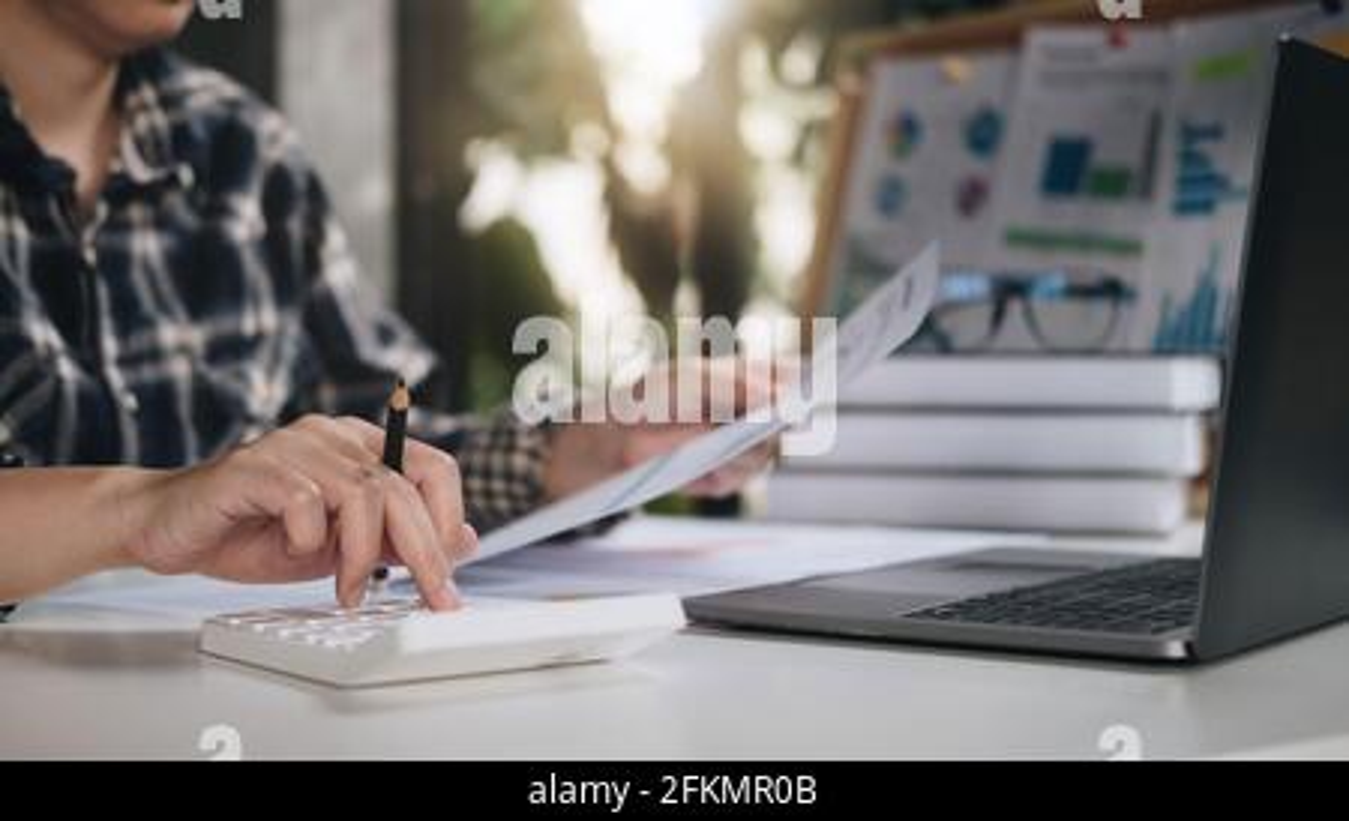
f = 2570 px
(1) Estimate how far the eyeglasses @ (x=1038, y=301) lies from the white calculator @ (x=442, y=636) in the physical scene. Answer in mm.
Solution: Approximately 873 millimeters.
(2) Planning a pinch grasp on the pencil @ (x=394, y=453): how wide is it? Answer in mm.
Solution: 6 millimeters, roughly.
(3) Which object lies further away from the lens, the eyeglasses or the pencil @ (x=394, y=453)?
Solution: The more distant is the eyeglasses.
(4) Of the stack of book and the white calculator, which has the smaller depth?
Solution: The white calculator is closer.
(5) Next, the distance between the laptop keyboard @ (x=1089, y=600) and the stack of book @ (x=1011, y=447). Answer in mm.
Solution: Roughly 478 millimeters in a straight line.
